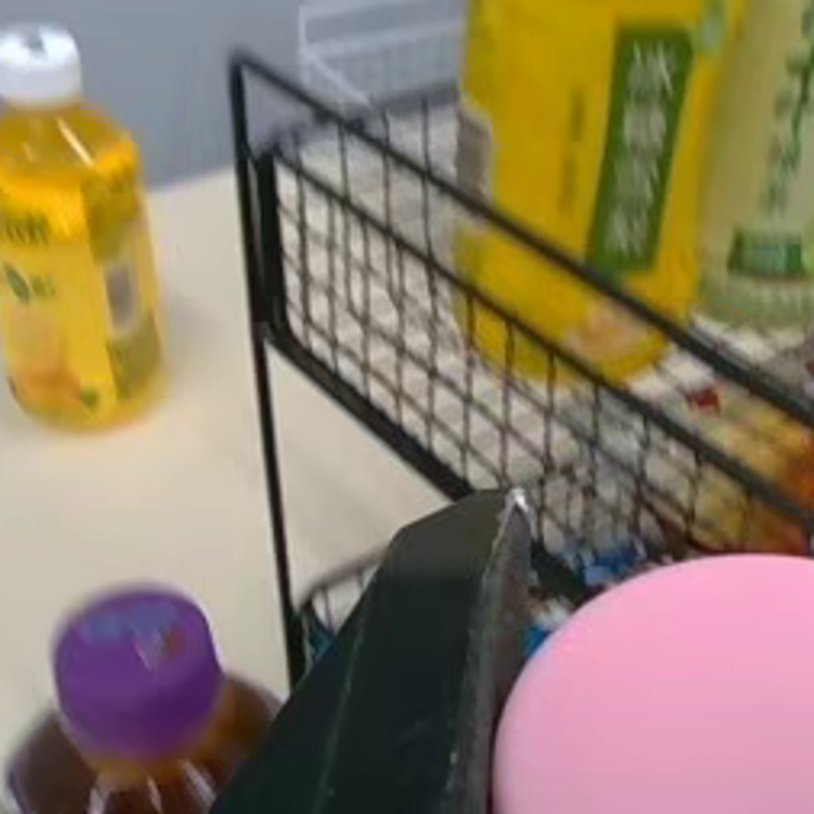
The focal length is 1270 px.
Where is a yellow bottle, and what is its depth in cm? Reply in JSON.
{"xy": [56, 175], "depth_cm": 44.6}
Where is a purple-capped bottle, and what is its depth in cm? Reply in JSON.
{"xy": [114, 783], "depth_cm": 24.2}
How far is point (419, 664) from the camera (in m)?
0.069
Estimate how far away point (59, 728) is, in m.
0.254
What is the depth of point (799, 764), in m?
0.067
